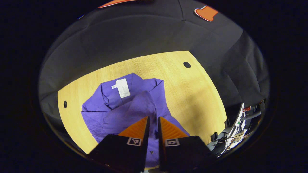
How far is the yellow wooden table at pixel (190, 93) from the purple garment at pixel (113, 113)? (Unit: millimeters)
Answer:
My estimate is 416 millimeters.
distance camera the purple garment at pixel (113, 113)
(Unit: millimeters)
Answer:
Maybe 277 millimeters.
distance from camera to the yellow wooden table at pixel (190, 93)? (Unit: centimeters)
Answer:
About 41.4 centimeters from the camera.
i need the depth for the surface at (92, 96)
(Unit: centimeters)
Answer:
Roughly 31.0 centimeters from the viewpoint.
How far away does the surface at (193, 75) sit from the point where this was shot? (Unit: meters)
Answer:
The surface at (193, 75) sits about 0.462 meters away.
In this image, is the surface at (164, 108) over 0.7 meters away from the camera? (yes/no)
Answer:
no
